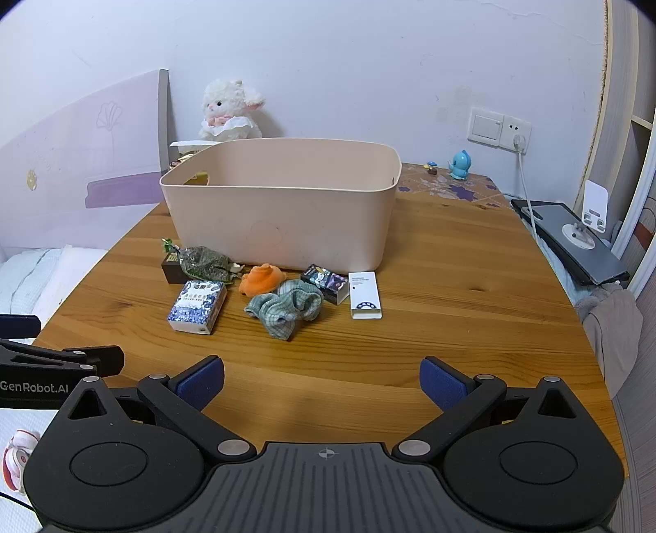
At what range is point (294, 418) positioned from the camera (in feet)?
0.776

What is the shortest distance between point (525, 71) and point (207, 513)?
0.875 metres

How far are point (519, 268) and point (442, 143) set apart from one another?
43.1cm

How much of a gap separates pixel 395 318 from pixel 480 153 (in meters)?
0.600

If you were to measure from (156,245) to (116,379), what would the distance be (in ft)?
0.830

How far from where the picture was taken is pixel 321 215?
1.005 feet

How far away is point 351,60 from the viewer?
1.847ft

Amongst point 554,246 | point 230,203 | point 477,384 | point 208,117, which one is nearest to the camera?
point 477,384

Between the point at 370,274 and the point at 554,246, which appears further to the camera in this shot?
the point at 554,246

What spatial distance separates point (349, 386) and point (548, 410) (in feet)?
0.660

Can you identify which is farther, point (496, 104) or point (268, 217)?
point (496, 104)

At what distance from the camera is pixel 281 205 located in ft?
0.991

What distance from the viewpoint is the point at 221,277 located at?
0.349 metres

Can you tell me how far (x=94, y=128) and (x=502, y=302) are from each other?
1106 millimetres

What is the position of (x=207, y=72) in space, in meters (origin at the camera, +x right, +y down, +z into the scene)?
(-0.310, -0.556, 0.602)

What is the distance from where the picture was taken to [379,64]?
1.845ft

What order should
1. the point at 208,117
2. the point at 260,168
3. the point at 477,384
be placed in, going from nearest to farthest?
the point at 477,384 < the point at 260,168 < the point at 208,117

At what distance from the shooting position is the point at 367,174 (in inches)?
18.11

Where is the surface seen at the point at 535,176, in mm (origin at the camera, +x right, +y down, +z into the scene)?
(573, -307, 659)

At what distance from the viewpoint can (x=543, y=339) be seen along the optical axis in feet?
0.951

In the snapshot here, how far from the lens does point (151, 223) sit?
19.37 inches

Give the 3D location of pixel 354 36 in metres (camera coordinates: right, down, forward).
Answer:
(0.062, -0.572, 0.521)

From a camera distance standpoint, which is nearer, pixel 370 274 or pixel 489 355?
pixel 489 355
